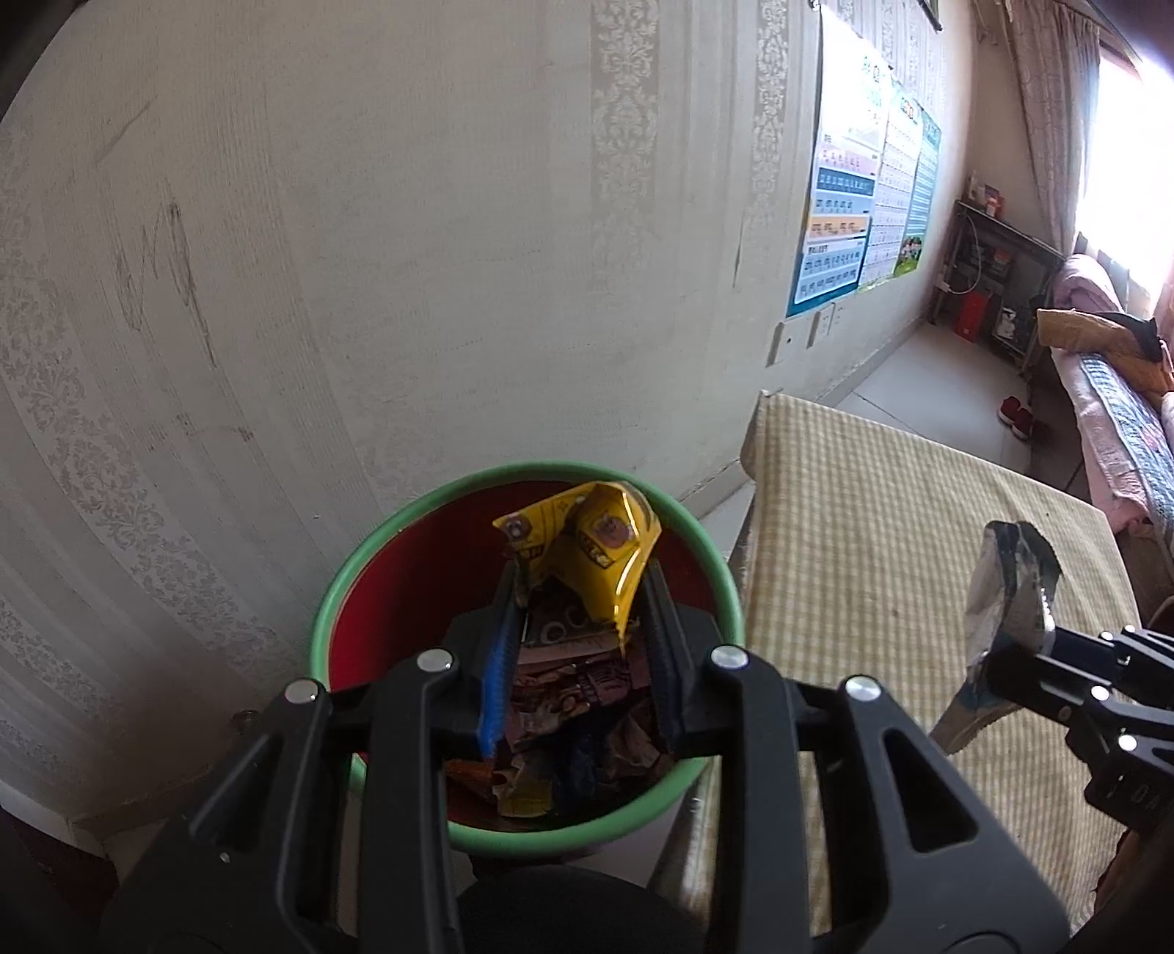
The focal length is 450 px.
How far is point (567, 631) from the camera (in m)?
0.105
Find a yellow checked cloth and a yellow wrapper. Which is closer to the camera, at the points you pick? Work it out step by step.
Yellow checked cloth: at (870, 518), depth ≈ 30.9 cm
Yellow wrapper: at (593, 534), depth ≈ 9.8 cm
Depths: 9.8 < 30.9
Closer to the camera: yellow wrapper
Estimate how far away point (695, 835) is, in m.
0.155
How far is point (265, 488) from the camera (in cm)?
30.9
